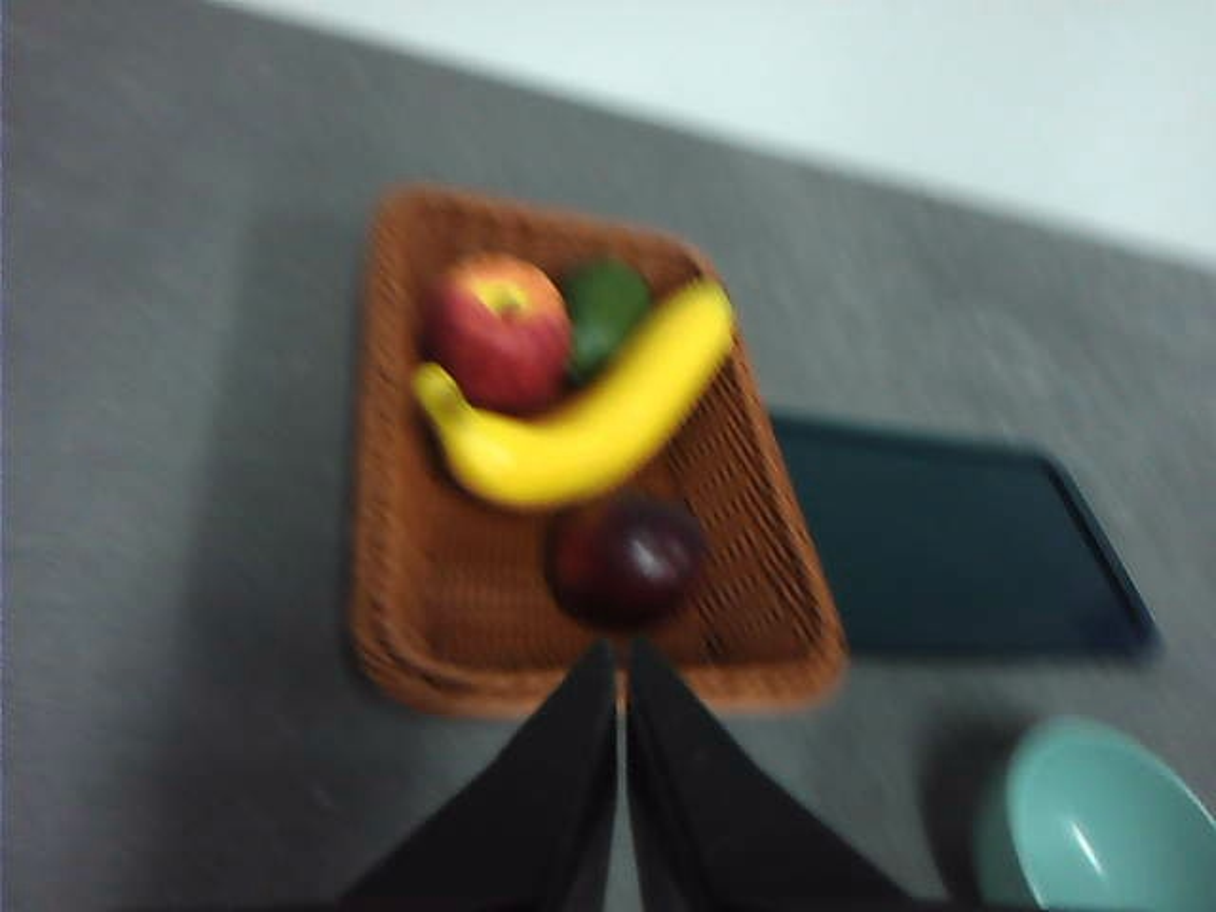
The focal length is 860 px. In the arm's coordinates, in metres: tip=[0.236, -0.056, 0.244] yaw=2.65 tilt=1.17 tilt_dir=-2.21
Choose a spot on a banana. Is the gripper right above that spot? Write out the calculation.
Banana: pixel (580, 428)
Spot straight below the gripper: below the picture
Gap right in the picture: about 0.034 m
Gap up in the picture: about 0.222 m
Picture right, in the arm's axes = (cos(yaw), sin(yaw)) = (cos(2.65), sin(2.65)) = (-0.882, 0.472)
Picture up, in the arm's axes = (-sin(yaw), cos(yaw)) = (-0.472, -0.882)
Move = gap right * picture right + gap up * picture up = 0.034 * (-0.882, 0.472) + 0.222 * (-0.472, -0.882) = (-0.135, -0.180) m
Target = tip + move = (0.236, -0.056) + (-0.135, -0.180) = (0.101, -0.236) m
Length of the move = sqrt((-0.135)^2 + (-0.180)^2) = 0.225 m
Lined up (within 0.02 m)? 0.225 >= 0.02, so no
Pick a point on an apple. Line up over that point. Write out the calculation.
Apple: pixel (496, 333)
Spot straight below the gripper: below the picture
Gap right in the picture: about -0.012 m
Gap up in the picture: about 0.245 m
Picture right, in the arm's axes = (cos(yaw), sin(yaw)) = (cos(2.65), sin(2.65)) = (-0.882, 0.472)
Picture up, in the arm's axes = (-sin(yaw), cos(yaw)) = (-0.472, -0.882)
Move = gap right * picture right + gap up * picture up = -0.012 * (-0.882, 0.472) + 0.245 * (-0.472, -0.882) = (-0.105, -0.222) m
Target = tip + move = (0.236, -0.056) + (-0.105, -0.222) = (0.131, -0.278) m
Length of the move = sqrt((-0.105)^2 + (-0.222)^2) = 0.246 m
Lined up before the move (within 0.02 m)? 0.246 >= 0.02, so no
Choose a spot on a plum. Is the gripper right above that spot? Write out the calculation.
Plum: pixel (627, 559)
Spot straight below the gripper: below the picture
Gap right in the picture: about 0.053 m
Gap up in the picture: about 0.144 m
Picture right, in the arm's axes = (cos(yaw), sin(yaw)) = (cos(2.65), sin(2.65)) = (-0.882, 0.472)
Picture up, in the arm's axes = (-sin(yaw), cos(yaw)) = (-0.472, -0.882)
Move = gap right * picture right + gap up * picture up = 0.053 * (-0.882, 0.472) + 0.144 * (-0.472, -0.882) = (-0.115, -0.102) m
Target = tip + move = (0.236, -0.056) + (-0.115, -0.102) = (0.121, -0.158) m
Length of the move = sqrt((-0.115)^2 + (-0.102)^2) = 0.154 m
Lined up (within 0.02 m)? 0.154 >= 0.02, so no
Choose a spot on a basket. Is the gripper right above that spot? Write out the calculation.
Basket: pixel (398, 570)
Spot straight below the gripper: below the picture
Gap right in the picture: about -0.032 m
Gap up in the picture: about 0.125 m
Picture right, in the arm's axes = (cos(yaw), sin(yaw)) = (cos(2.65), sin(2.65)) = (-0.882, 0.472)
Picture up, in the arm's axes = (-sin(yaw), cos(yaw)) = (-0.472, -0.882)
Move = gap right * picture right + gap up * picture up = -0.032 * (-0.882, 0.472) + 0.125 * (-0.472, -0.882) = (-0.031, -0.125) m
Target = tip + move = (0.236, -0.056) + (-0.031, -0.125) = (0.205, -0.181) m
Length of the move = sqrt((-0.031)^2 + (-0.125)^2) = 0.129 m
Lined up (within 0.02 m)? 0.129 >= 0.02, so no
